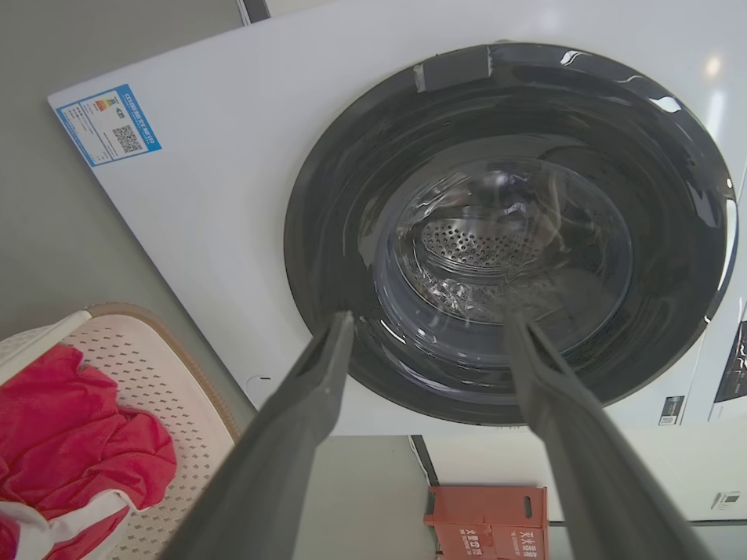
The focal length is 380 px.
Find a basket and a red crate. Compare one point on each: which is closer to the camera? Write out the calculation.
Basket: at (169, 365), depth ≈ 42.0 cm
Red crate: at (487, 517), depth ≈ 143.2 cm
Compare the depths: 42.0 < 143.2
Answer: basket
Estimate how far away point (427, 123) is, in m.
0.340
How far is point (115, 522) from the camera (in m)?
0.370
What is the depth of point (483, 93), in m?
0.314
